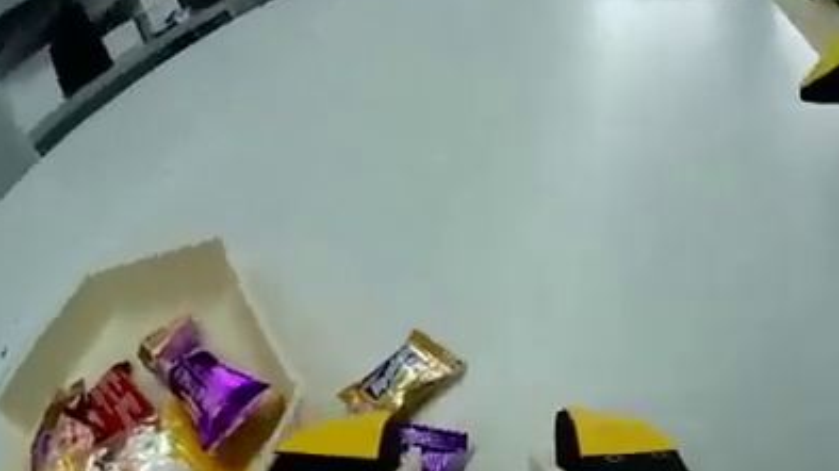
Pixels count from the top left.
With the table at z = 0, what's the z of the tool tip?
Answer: Roughly 0.039 m
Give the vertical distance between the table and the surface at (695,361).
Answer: Roughly 0.000 m
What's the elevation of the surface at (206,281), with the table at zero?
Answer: Roughly 0.021 m
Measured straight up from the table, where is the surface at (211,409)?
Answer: Roughly 0.024 m
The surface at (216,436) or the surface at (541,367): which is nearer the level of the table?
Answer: The surface at (541,367)
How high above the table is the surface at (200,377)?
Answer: Roughly 0.026 m
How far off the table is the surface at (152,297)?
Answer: Roughly 0.016 m
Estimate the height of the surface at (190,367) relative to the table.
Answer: Roughly 0.027 m
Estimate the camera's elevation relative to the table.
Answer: Roughly 0.156 m
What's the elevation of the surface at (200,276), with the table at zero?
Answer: Roughly 0.024 m
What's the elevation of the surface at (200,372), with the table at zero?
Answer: Roughly 0.026 m
